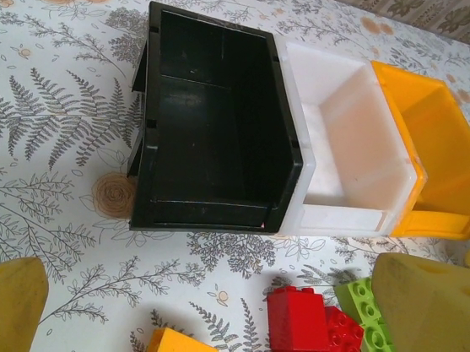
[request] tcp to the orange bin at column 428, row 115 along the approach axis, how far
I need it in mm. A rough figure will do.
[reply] Close to 310 mm.
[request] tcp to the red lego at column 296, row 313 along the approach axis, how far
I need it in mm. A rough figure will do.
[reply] Close to 94 mm.
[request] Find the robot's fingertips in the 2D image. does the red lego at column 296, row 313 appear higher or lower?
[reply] The red lego at column 296, row 313 is lower in the 2D image.
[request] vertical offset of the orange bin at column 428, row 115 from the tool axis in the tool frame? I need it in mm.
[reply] It's 64 mm down in the gripper's frame.
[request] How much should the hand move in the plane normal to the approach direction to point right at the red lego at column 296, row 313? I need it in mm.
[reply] The alignment correction needed for the red lego at column 296, row 313 in gripper coordinates is 67 mm right and 140 mm down.
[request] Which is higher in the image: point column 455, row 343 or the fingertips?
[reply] In the image, the fingertips appear higher than point column 455, row 343.
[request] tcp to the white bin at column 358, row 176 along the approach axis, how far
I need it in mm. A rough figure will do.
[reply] Close to 225 mm.
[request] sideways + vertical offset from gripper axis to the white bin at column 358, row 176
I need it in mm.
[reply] To line the gripper up with the white bin at column 358, row 176 in its own frame, it should move 159 mm right and 102 mm down.
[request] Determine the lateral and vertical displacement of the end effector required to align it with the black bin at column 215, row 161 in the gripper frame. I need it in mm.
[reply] The gripper should go 9 mm right and 75 mm down.
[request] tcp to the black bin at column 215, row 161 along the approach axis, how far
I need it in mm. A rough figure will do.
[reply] Close to 207 mm.
